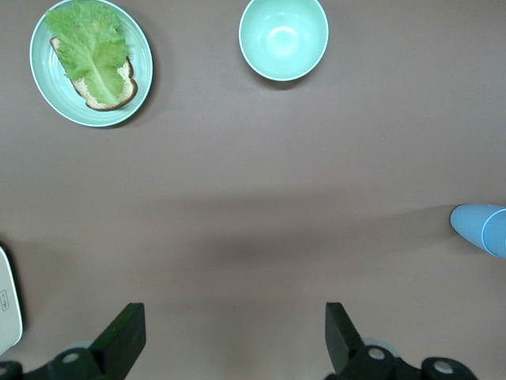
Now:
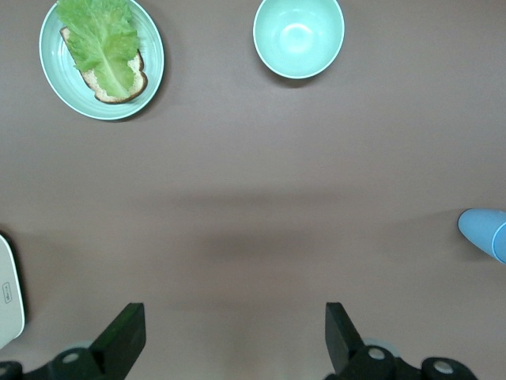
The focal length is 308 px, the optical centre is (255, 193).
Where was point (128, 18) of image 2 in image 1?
[116, 26]
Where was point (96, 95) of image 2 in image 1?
[86, 102]
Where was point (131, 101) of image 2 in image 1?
[122, 108]
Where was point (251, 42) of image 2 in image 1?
[238, 46]
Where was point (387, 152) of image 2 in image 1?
[376, 150]
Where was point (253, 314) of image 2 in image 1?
[249, 315]
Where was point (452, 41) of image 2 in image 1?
[436, 39]
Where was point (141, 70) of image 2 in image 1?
[131, 77]
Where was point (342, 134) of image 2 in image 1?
[331, 134]
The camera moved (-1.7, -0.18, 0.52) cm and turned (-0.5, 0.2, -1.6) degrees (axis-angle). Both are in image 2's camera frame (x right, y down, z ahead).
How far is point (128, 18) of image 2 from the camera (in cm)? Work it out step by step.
Match in image 1: (116, 26)
Lens distortion: small
With the camera's turn undone = (116, 26) rotated by (0.5, -0.2, 1.6) degrees = (119, 18)
Disparity in x = 119 − 128 = -9 px, too small to triangulate
Depth by eye ≈ 46.9 cm
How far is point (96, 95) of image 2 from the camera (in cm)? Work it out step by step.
Match in image 1: (86, 102)
Lens distortion: small
With the camera's turn undone = (86, 102) rotated by (0.5, -0.2, 1.6) degrees = (87, 94)
Disparity in x = 87 − 96 = -9 px, too small to triangulate
Depth by eye ≈ 50.1 cm
